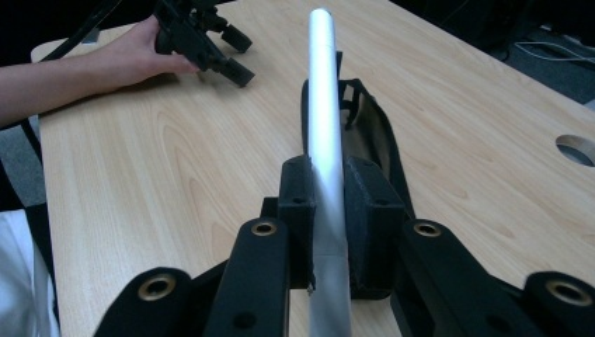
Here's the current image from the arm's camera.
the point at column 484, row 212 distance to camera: 28.7 centimeters
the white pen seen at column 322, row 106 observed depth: 13.3 centimeters
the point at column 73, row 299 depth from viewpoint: 23.0 centimeters
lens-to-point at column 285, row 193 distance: 8.1 centimeters
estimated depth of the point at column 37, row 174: 112.1 centimeters
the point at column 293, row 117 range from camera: 36.8 centimeters
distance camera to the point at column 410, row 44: 48.8 centimeters
